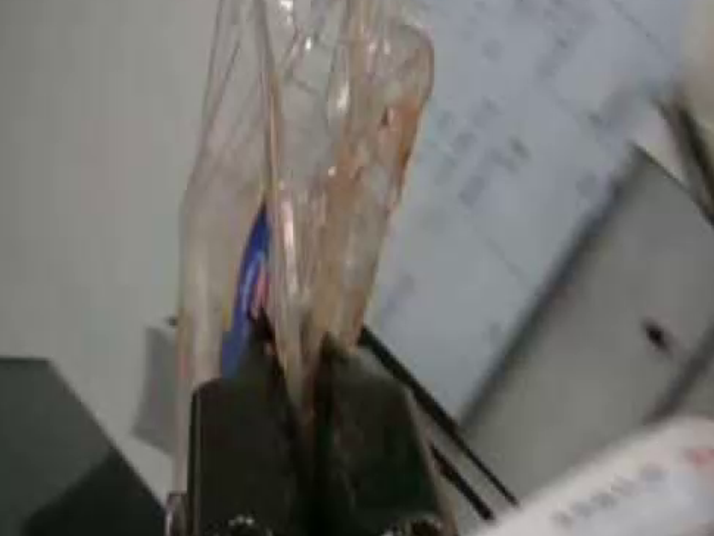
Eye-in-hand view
1. How far would I have to move to get from the point at column 457, row 58 to the point at column 336, row 413 in a straight line in cm?
270.4
2. How far is the point at column 458, row 124 from where the picture was taken in cm?
273.6
3. What's the camera's distance to the point at column 331, row 215 in cm?
13.6
4. Does the point at column 362, row 407 fall at a range of less than 5 cm from the camera? Reply YES or NO.
NO.
5. Between the point at column 312, row 228 and the point at column 336, row 413, what's closest to the camera?
point at column 336, row 413
6. For this image, determine the depth of the point at column 457, row 58. Give it in cm.
273.6
